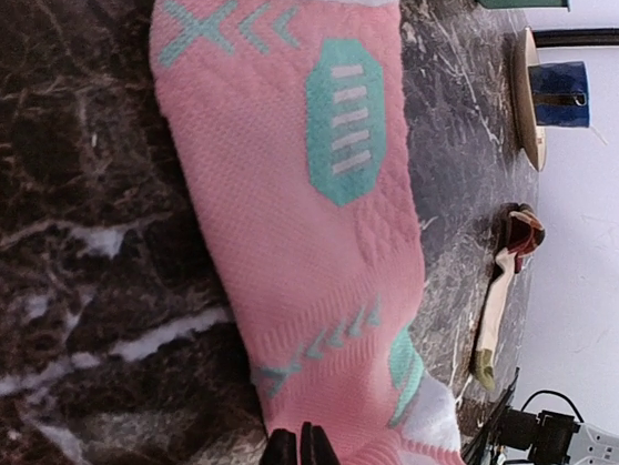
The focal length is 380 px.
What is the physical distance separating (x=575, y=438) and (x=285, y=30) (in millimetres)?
602

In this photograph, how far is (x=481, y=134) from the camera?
0.275m

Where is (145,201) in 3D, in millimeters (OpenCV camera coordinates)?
(-35, -7, 76)

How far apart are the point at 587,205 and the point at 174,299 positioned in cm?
81.1

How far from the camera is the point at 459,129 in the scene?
0.755 ft

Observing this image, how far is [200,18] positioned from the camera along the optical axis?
74mm

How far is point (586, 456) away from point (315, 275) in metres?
0.547

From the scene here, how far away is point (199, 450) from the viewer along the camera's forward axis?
9.0 centimetres

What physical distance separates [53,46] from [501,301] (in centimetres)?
40.7

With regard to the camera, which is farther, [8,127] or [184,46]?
[184,46]

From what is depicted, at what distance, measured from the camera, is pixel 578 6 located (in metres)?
0.542

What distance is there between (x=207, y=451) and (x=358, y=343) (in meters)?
0.060

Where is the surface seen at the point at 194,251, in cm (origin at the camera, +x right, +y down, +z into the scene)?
(-2.7, 0.4, 8.7)

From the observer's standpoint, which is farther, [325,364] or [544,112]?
[544,112]

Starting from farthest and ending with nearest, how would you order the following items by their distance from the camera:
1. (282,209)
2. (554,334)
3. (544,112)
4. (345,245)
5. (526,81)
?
(554,334)
(544,112)
(526,81)
(345,245)
(282,209)

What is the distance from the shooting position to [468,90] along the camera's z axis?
24.6 cm

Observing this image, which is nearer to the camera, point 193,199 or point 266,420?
point 193,199

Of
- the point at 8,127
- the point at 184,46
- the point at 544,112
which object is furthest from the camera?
the point at 544,112

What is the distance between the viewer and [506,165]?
0.360 metres

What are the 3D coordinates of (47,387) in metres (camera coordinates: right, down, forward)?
(-0.052, 0.031, 0.059)

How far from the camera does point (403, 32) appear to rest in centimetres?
16.3

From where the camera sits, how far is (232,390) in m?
0.098

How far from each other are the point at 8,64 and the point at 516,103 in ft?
1.545
